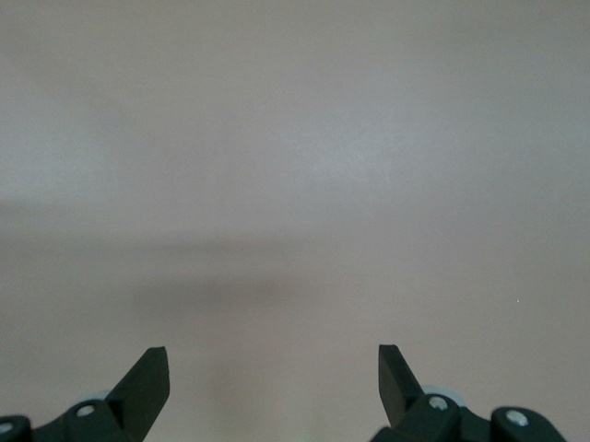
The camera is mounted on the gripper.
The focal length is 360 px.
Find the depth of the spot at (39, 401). Estimated at 0.686 m.
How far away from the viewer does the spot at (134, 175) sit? Maybe 0.648 m.
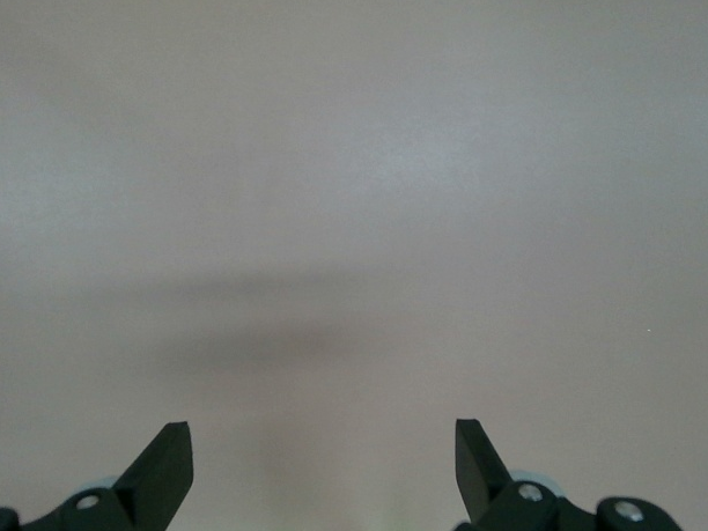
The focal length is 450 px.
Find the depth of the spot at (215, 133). Estimated at 0.611 m.
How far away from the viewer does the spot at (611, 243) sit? Maybe 0.616 m.
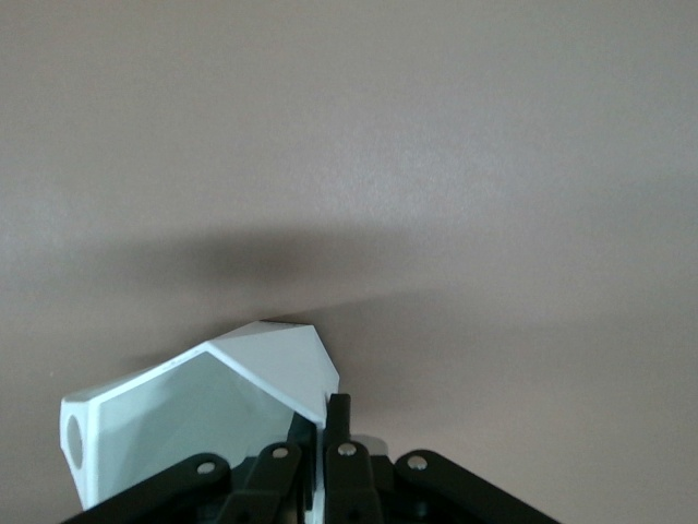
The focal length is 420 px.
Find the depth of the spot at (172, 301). Estimated at 0.224 m.
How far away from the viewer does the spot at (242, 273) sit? Maybe 0.222 m.
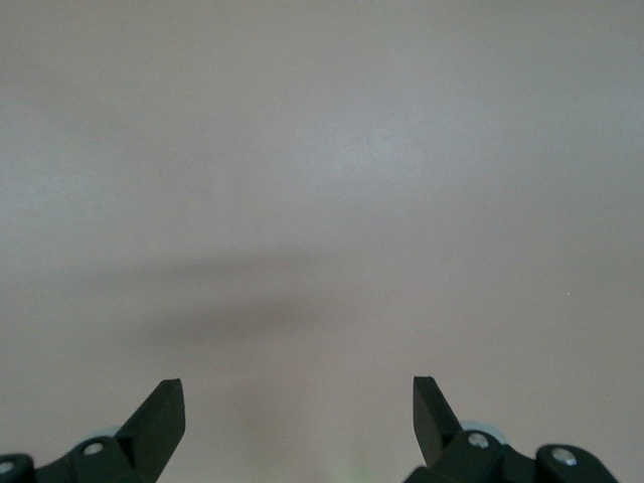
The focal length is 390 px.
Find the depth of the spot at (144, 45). Estimated at 0.592 m.
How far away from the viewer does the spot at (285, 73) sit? Maybe 0.604 m.
